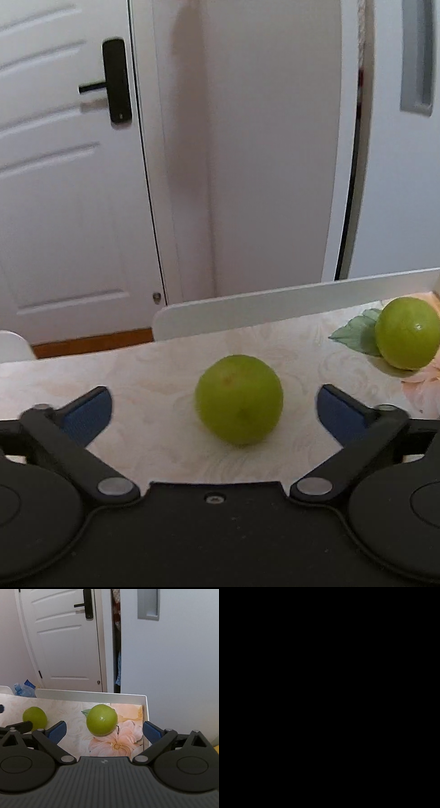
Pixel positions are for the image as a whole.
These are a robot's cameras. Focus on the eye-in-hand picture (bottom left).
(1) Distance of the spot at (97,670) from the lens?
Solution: 124.7 cm.
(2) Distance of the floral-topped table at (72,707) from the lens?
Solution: 28.2 cm.
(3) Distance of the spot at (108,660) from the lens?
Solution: 29.2 cm.
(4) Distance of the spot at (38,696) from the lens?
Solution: 29.7 cm.
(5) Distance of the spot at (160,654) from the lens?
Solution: 26.1 cm.
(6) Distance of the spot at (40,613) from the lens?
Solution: 85.0 cm.
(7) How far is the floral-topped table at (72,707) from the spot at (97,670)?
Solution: 101.4 cm.
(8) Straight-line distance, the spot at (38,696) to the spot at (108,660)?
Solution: 20.6 cm.
